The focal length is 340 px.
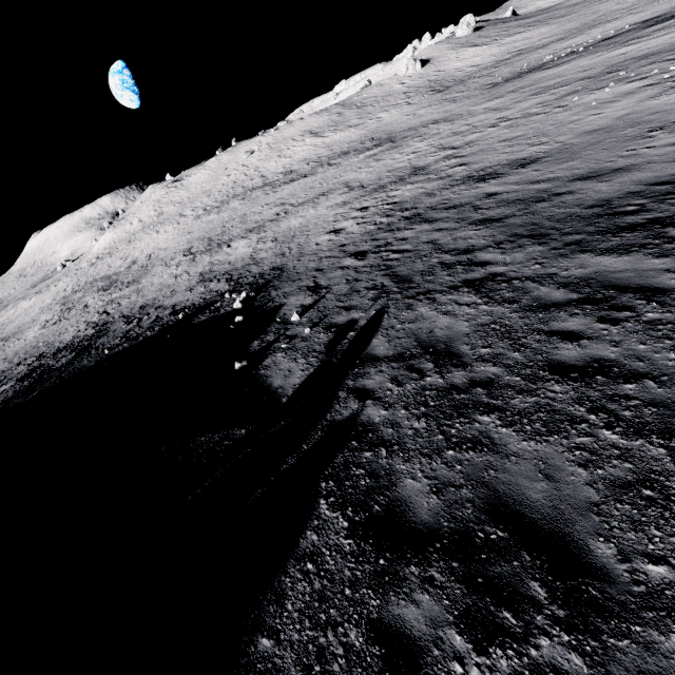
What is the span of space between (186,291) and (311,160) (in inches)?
1199

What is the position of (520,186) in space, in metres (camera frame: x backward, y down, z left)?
(-14.19, -6.36, -7.69)

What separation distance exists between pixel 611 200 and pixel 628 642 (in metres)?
11.6

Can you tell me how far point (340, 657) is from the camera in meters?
3.51

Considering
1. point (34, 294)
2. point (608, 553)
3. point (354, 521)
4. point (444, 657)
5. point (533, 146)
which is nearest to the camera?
point (444, 657)

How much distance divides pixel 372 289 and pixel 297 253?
29.5 ft

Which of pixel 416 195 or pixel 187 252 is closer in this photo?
pixel 416 195

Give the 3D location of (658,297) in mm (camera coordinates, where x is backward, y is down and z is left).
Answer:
(-6418, -752, -6107)

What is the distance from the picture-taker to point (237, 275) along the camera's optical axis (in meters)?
20.0

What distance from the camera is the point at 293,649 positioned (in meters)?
3.70

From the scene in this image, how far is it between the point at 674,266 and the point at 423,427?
6.34m

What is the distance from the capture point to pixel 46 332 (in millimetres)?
32781

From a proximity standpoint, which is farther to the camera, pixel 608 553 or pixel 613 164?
pixel 613 164

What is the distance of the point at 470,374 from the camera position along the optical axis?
6.44 meters

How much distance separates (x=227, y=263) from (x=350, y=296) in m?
16.0

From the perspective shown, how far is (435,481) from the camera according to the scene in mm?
4840

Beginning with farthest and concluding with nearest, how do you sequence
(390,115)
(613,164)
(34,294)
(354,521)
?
(34,294) > (390,115) > (613,164) > (354,521)

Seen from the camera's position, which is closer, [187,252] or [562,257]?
[562,257]

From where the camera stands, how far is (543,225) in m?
10.6

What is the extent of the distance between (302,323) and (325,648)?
322 inches

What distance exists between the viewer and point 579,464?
4383 millimetres

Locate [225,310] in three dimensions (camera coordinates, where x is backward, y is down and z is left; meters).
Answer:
(-14.98, -1.19, 4.99)

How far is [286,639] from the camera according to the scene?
380 centimetres
